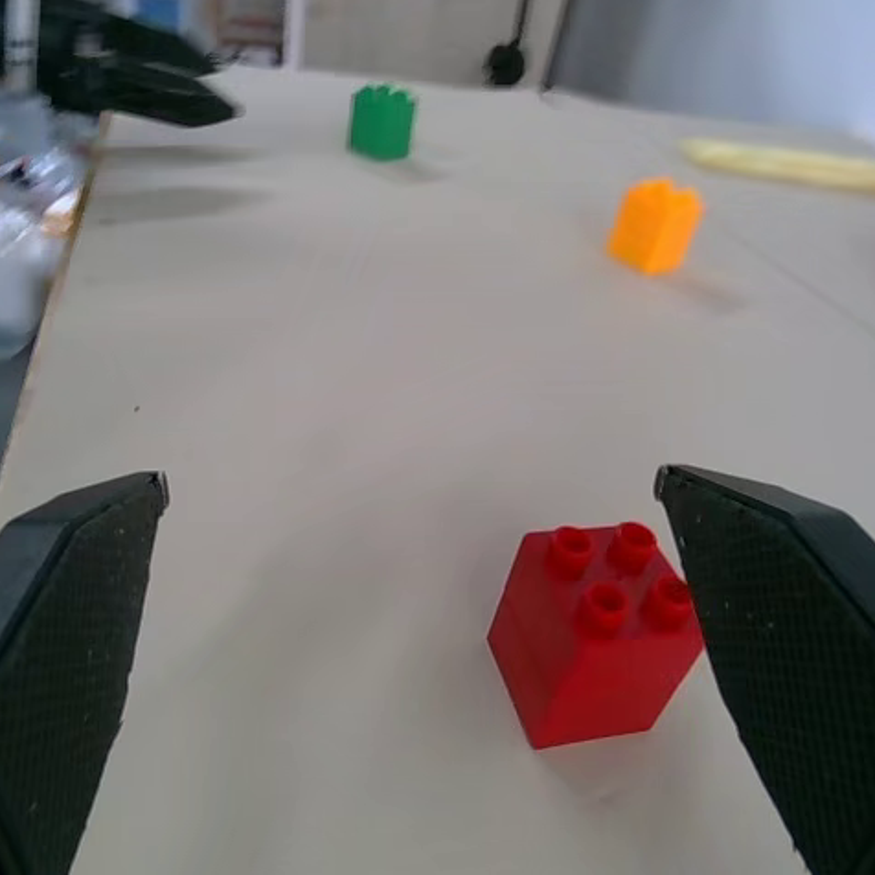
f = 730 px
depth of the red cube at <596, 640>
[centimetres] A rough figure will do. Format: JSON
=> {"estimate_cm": 14}
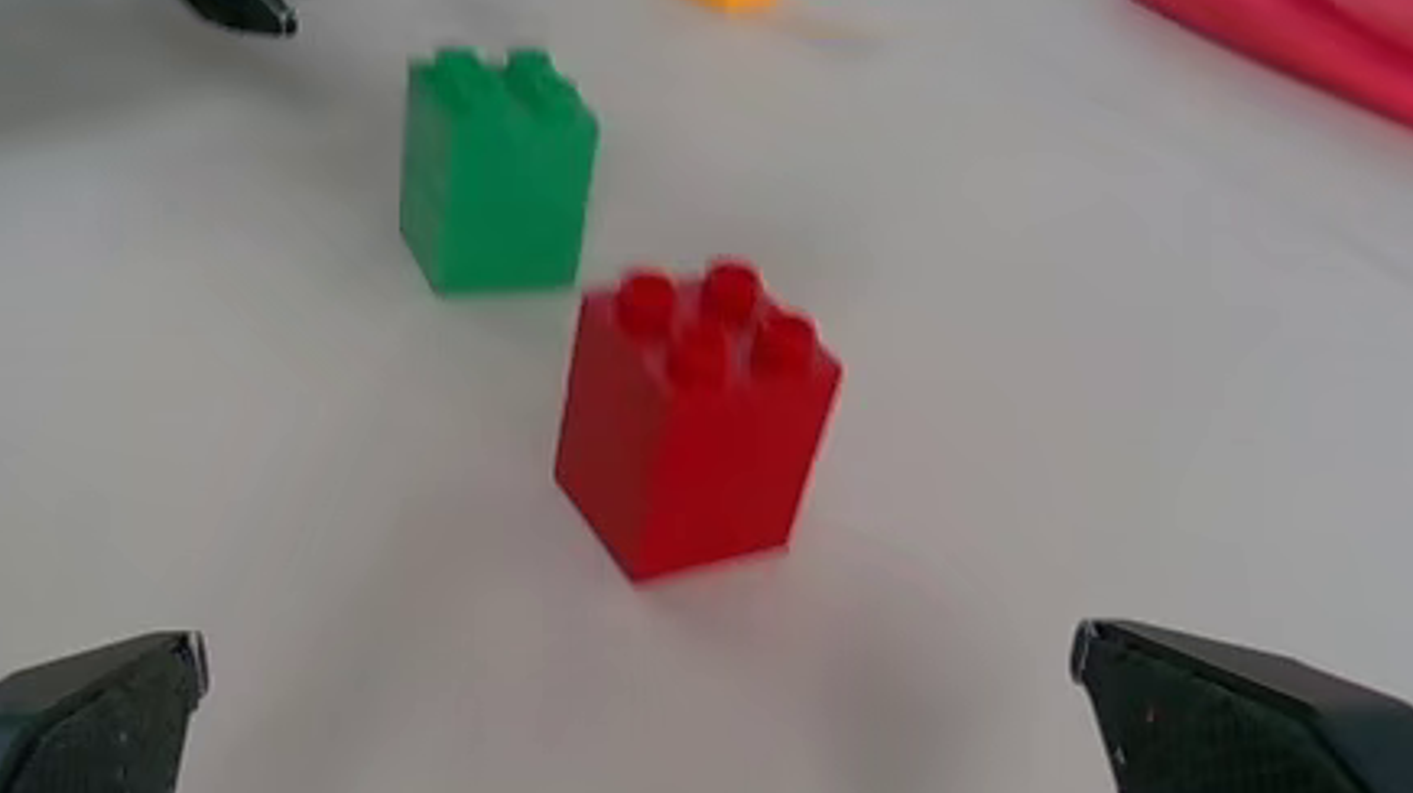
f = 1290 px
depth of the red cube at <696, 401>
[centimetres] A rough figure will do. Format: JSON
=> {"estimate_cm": 19}
